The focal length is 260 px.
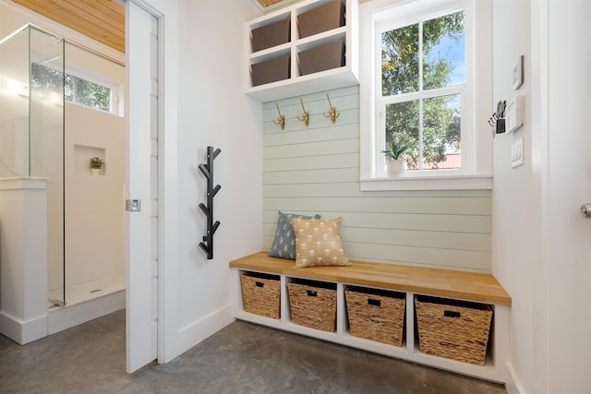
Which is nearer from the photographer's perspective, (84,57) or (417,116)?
(417,116)

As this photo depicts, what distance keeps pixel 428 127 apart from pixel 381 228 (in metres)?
0.88

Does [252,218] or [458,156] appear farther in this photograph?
[252,218]

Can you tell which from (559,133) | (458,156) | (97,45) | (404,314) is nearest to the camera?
(559,133)

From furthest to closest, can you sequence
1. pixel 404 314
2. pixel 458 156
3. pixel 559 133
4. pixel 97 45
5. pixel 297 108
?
pixel 97 45 → pixel 297 108 → pixel 458 156 → pixel 404 314 → pixel 559 133

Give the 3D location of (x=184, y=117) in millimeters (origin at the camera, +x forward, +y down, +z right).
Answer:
(1771, -534, -748)

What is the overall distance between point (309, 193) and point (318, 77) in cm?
97

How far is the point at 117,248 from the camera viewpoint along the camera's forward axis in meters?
2.93

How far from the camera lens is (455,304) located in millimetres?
1678

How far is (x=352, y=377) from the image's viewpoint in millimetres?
1497

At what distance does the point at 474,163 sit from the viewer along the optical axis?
1926 mm

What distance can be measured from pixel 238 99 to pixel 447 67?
171 cm

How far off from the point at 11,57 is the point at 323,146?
104 inches

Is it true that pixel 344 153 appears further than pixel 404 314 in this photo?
Yes

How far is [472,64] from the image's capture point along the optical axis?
195cm

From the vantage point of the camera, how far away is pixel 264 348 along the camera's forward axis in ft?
5.92

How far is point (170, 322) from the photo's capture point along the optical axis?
1.65 m

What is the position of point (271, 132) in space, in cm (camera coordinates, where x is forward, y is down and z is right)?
(261, -64, -24)

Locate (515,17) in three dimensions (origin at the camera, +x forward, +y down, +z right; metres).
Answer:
(1.29, -0.88, 1.08)

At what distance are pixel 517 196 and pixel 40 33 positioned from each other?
11.2 ft

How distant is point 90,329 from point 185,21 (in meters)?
2.37

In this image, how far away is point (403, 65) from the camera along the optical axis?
7.20 feet

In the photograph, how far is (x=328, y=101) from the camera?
7.61ft
